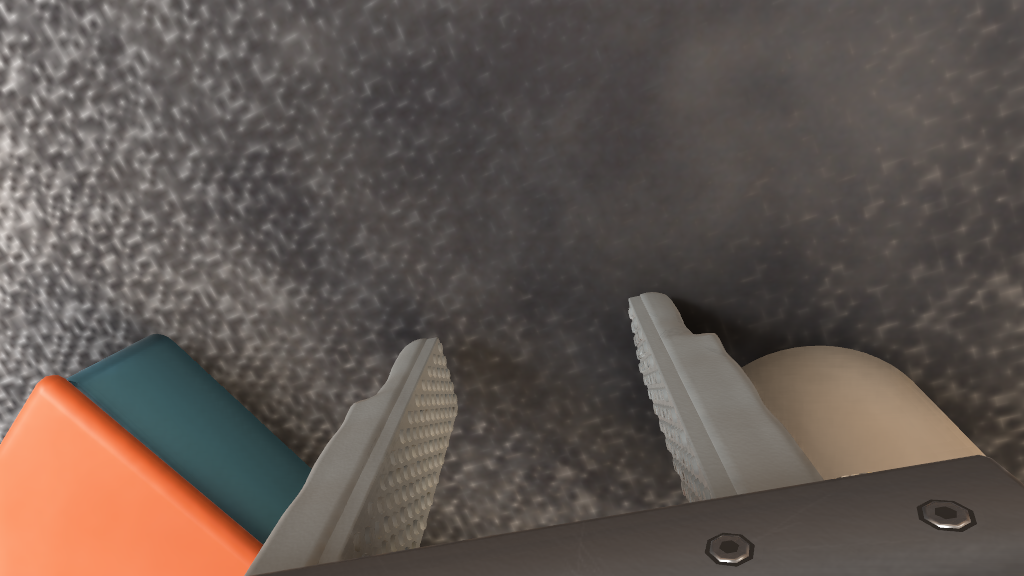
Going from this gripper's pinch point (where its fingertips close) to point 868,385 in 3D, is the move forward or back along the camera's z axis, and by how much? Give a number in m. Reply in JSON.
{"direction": "back", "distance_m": 0.035}

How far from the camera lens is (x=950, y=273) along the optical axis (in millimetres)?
161

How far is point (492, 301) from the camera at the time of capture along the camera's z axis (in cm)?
18.9

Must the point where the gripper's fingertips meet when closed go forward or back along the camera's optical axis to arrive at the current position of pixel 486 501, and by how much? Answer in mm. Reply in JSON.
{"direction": "forward", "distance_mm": 28}

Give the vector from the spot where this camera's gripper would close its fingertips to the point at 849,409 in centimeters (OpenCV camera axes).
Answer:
(6.6, 0.7, -4.5)

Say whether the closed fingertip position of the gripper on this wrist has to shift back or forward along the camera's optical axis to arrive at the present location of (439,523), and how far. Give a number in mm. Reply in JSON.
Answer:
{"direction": "forward", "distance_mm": 35}

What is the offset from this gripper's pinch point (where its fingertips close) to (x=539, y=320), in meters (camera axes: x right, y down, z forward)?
(0.000, -0.010, 0.003)

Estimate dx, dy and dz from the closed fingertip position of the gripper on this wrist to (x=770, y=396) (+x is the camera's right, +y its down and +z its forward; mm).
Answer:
(56, 8, -28)

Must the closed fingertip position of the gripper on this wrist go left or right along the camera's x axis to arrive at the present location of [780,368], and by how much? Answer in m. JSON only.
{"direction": "right", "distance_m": 0.063}

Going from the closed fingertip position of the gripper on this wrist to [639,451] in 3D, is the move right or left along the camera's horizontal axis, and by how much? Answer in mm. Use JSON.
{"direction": "right", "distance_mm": 31}

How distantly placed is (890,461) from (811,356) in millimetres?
52

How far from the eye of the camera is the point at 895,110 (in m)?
0.152

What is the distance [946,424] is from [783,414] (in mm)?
34

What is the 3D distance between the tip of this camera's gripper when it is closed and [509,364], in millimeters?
14

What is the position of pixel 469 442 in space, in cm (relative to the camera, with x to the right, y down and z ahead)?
(-1.4, 5.1, 20.6)

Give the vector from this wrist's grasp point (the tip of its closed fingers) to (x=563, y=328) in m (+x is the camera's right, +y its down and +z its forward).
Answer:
(0.007, -0.007, 0.003)

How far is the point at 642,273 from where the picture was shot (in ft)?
0.581

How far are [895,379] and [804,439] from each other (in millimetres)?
43

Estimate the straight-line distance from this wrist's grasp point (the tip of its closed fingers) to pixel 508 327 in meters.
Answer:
0.013

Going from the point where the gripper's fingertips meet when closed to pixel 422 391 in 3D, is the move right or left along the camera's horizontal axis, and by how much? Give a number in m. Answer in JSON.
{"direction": "left", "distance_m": 0.031}
